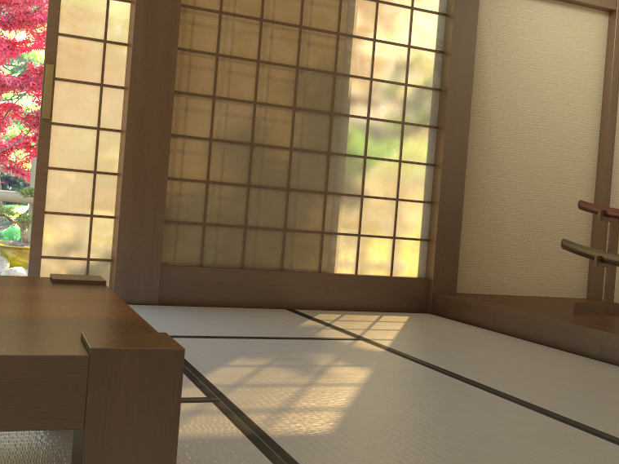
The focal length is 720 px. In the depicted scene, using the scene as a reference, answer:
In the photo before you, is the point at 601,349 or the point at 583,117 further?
the point at 583,117

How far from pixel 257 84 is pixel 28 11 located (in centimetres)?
342

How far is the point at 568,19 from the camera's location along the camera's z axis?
5188 millimetres

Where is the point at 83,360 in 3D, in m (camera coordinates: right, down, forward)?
(-0.30, 0.17, 0.96)

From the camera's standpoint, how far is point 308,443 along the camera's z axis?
69.9 inches

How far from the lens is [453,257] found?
4811mm

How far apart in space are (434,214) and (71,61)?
8.03 ft

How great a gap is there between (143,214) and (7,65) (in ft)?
22.0

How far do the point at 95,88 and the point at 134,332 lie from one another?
10.7 ft

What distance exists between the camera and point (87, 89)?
405 centimetres

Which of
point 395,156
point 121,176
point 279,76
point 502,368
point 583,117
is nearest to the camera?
point 502,368

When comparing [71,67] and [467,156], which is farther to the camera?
[467,156]

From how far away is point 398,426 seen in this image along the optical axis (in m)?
2.00

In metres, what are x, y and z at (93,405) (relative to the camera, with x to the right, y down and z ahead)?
(-0.29, 0.23, 0.97)

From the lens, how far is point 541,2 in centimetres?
509

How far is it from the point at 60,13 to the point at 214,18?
86 cm

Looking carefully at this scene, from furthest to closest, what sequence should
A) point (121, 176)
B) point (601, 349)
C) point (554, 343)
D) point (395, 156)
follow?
point (395, 156) > point (121, 176) > point (554, 343) > point (601, 349)

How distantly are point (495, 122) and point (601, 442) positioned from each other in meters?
3.29

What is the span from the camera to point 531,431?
6.76 feet

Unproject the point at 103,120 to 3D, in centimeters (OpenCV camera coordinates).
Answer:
(-118, -64, 410)

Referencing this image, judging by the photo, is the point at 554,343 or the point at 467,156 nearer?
the point at 554,343

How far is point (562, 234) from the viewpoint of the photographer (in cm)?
525

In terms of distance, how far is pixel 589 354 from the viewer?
139 inches
